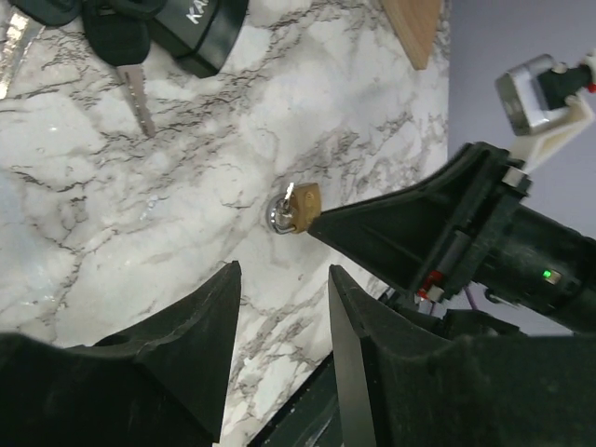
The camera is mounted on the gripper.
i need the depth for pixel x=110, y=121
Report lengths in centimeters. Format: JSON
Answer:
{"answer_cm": 17.6}
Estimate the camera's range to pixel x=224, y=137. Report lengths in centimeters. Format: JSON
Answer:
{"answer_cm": 23.3}
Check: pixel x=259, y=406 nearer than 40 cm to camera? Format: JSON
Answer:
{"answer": true}
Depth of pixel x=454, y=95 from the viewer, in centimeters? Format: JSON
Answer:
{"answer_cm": 59.6}
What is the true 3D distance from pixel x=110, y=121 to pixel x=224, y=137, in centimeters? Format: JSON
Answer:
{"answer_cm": 7.3}
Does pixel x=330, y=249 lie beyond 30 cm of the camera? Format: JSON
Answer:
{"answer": true}
